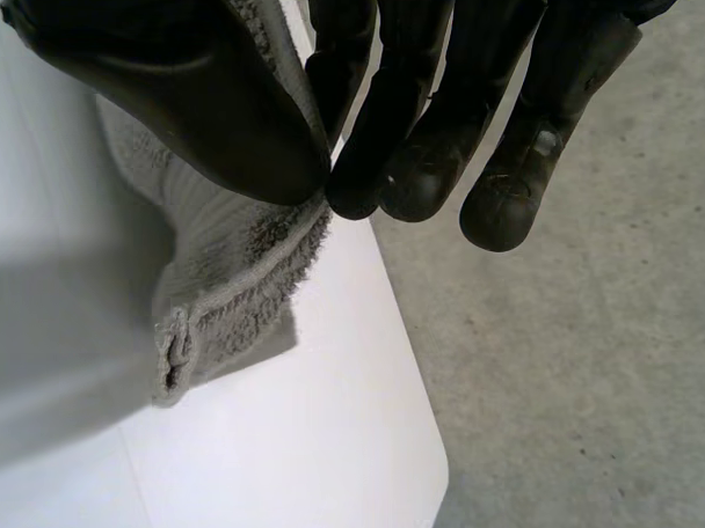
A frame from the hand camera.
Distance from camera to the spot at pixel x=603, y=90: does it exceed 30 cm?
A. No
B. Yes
B.
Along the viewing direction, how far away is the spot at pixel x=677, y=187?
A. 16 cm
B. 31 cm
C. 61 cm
C.
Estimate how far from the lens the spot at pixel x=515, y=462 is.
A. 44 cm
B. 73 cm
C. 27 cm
B.
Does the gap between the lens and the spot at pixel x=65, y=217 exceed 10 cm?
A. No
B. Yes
B.
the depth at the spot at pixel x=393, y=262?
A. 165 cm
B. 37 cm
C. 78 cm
C.
